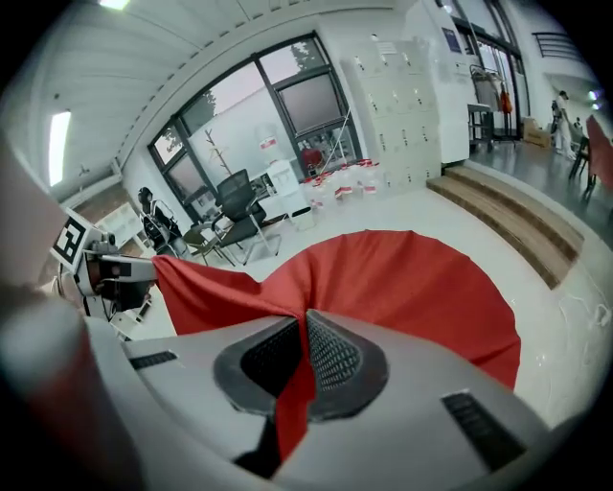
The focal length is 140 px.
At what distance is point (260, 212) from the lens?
161.3cm

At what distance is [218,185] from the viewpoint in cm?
153.5

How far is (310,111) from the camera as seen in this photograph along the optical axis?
1677 millimetres

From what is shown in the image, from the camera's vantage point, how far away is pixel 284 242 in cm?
175.8

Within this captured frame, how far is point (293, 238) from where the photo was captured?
175.8 cm

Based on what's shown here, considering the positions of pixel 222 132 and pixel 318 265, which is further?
pixel 222 132

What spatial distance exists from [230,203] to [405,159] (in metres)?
2.092

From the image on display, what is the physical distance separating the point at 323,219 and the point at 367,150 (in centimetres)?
108.1

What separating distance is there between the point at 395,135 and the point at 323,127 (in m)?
1.036

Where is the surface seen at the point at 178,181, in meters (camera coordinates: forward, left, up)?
(2.245, 2.583, 1.215)

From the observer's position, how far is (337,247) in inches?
13.51

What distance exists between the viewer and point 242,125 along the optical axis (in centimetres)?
176.0

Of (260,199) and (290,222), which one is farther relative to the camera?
(260,199)

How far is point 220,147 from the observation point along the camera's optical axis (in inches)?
76.47

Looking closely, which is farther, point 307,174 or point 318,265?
point 307,174

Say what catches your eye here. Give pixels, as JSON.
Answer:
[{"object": "tablecloth", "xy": [401, 278]}]

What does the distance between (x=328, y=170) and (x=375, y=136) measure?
3.339ft

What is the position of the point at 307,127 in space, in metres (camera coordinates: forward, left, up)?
(1.815, -0.017, 1.690)
